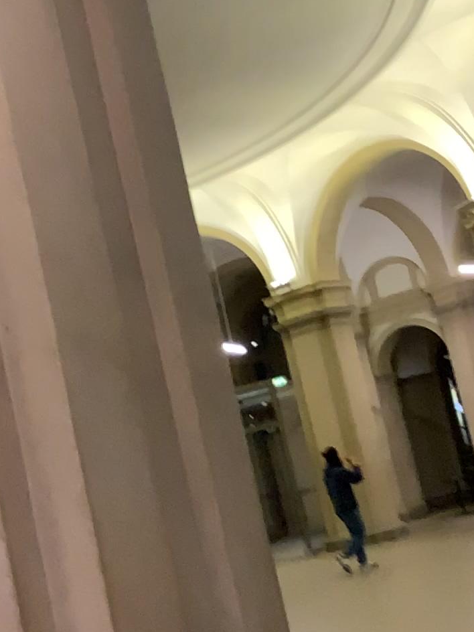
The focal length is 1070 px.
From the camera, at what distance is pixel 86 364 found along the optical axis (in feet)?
10.7

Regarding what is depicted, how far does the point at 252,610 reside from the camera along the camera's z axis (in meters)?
4.24

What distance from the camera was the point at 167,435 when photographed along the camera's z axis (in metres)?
3.92

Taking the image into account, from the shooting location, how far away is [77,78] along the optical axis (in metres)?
3.87

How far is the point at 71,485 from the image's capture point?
310cm

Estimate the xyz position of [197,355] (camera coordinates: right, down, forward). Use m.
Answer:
(-0.16, 0.16, 4.31)

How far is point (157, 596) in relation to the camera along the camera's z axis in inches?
132

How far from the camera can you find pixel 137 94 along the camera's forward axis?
4.45 metres

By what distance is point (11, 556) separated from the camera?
2.99 meters

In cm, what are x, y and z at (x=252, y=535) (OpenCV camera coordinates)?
(6, 90, 439)

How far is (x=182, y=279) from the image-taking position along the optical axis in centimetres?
438
